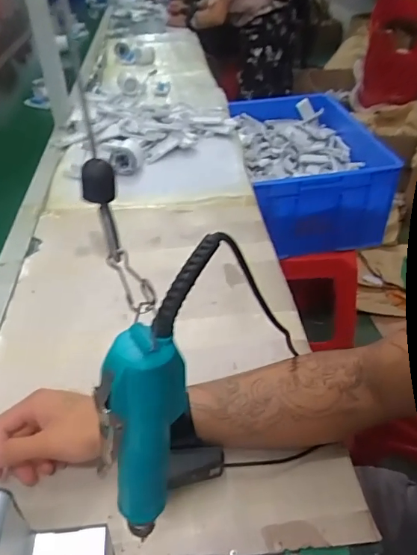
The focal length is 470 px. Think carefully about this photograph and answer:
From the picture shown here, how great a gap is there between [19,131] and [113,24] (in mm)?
1220

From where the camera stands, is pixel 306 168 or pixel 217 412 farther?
pixel 306 168

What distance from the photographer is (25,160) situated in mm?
1308

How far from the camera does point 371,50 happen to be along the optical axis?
211.1 centimetres

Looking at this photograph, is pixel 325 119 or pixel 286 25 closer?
pixel 325 119

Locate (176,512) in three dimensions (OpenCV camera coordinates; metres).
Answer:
(-0.029, 0.217, 0.428)

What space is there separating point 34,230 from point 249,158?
0.684m

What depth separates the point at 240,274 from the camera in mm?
695

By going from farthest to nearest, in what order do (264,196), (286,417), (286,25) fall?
(286,25) > (264,196) > (286,417)

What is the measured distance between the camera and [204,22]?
186.7cm

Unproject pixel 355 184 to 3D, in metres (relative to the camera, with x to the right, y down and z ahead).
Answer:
(0.338, -0.215, 1.075)

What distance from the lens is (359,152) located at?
4.141 feet

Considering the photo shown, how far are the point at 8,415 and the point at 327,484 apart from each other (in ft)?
1.022

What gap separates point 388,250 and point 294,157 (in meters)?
0.752

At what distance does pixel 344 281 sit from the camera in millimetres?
1247

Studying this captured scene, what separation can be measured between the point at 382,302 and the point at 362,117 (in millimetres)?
1031

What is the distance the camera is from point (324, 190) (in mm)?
1066

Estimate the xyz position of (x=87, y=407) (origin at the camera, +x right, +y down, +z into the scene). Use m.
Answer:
(-0.113, 0.121, 0.432)

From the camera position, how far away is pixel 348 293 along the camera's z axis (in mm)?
1268

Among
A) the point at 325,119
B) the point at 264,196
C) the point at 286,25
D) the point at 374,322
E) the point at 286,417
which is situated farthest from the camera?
the point at 286,25

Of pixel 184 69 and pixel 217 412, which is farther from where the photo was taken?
pixel 184 69

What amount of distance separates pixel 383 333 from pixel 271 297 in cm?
104.5

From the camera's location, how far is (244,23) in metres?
2.127
